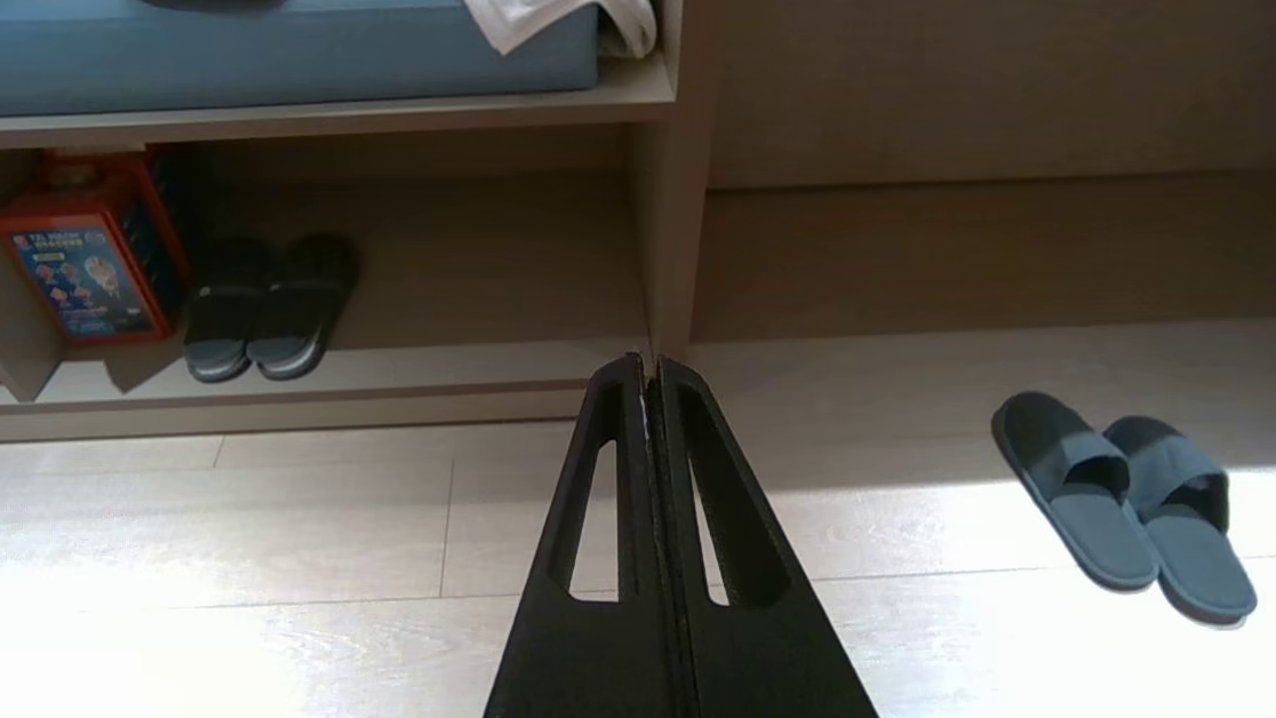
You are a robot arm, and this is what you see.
Give me the signed offset of the slipper from the camera along each of the axes x right, y down, z forward, in m.
(0.556, 0.061, 0.843)
